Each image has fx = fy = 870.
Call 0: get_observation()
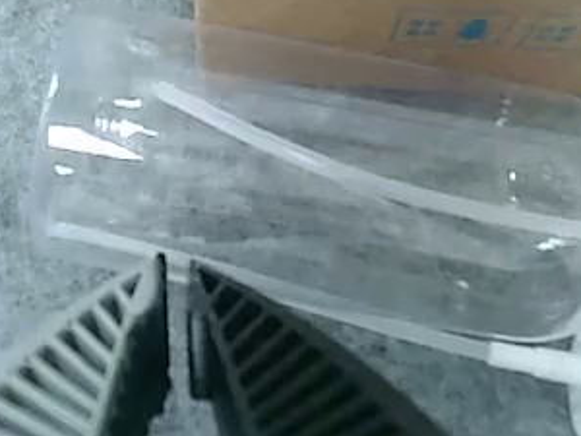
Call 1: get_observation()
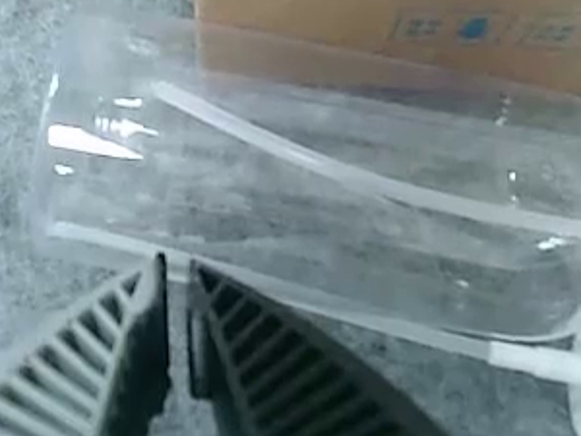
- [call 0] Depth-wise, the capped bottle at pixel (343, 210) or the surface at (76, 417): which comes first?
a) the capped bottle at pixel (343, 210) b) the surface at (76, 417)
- b) the surface at (76, 417)
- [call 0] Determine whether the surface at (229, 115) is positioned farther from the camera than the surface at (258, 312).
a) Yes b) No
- a) Yes
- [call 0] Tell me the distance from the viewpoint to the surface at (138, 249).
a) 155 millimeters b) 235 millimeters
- a) 155 millimeters
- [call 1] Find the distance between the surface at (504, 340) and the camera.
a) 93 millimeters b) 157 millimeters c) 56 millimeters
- b) 157 millimeters
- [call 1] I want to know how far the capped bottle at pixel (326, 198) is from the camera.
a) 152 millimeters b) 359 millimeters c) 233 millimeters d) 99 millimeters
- a) 152 millimeters
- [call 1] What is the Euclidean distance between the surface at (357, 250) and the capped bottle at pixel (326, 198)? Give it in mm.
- 11 millimeters
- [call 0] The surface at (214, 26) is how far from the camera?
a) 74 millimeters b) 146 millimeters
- b) 146 millimeters
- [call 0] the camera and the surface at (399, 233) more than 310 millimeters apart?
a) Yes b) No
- b) No
